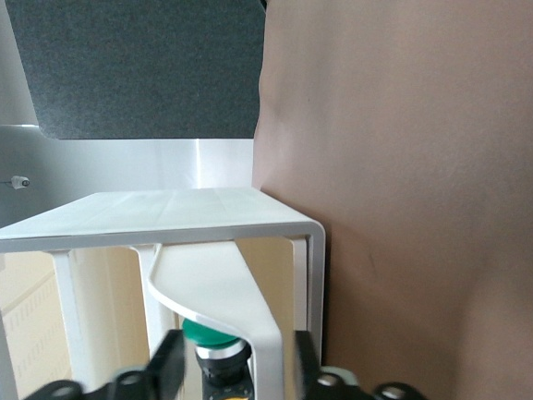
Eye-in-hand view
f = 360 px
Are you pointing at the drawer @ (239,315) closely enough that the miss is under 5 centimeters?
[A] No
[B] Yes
B
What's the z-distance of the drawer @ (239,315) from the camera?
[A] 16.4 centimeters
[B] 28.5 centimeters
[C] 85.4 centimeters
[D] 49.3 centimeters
A
